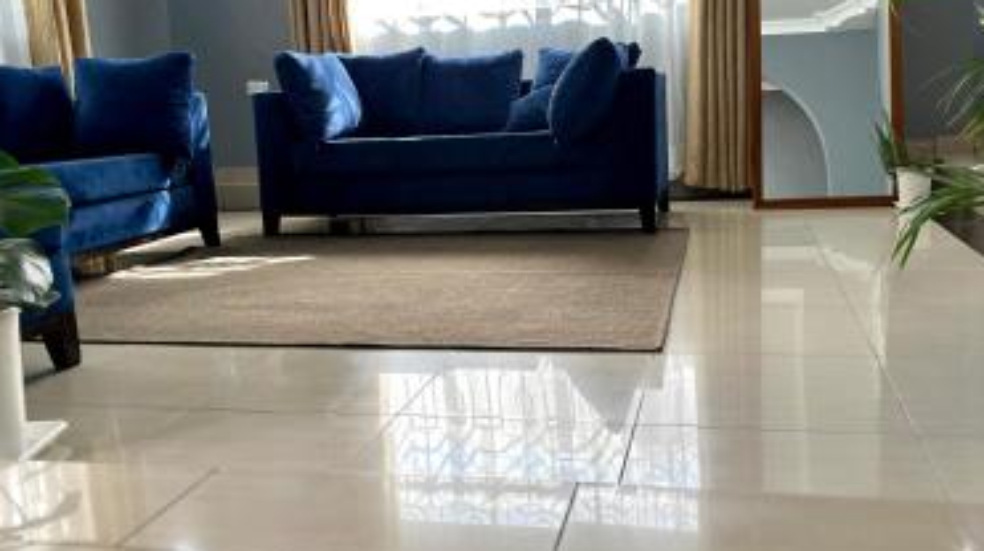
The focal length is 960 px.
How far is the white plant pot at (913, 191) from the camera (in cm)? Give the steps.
Edge pixels: (907, 167), (907, 209)
True span ≈ 16.3 cm
Span in pixels = 209 - 167 = 42 px
Depth = focal length × true span / span in pixels = 960 × 16.3 / 42 = 372.6 cm
